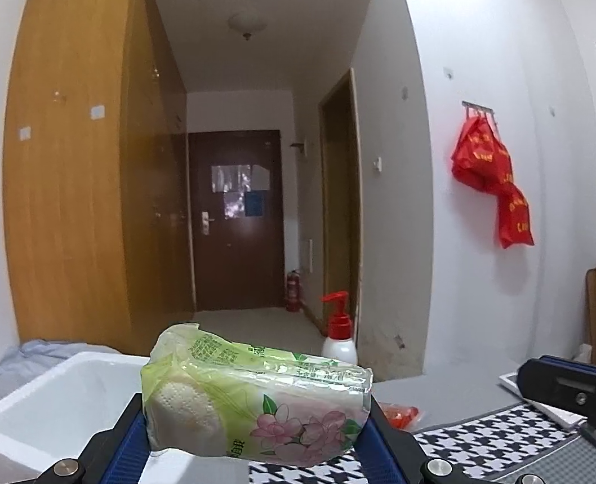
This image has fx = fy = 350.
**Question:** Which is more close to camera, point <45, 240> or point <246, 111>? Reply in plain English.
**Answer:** Point <45, 240> is closer to the camera.

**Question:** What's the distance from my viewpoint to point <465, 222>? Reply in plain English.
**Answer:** I'd estimate 143.4 cm.

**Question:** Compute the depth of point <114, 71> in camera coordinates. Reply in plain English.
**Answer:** Approximately 119.8 cm.

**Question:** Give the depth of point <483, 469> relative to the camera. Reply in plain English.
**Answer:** I'd estimate 31.2 cm.

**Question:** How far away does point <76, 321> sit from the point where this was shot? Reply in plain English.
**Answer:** Estimated at 122.4 cm.

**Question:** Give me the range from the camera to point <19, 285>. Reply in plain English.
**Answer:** I'd estimate 115.4 cm.

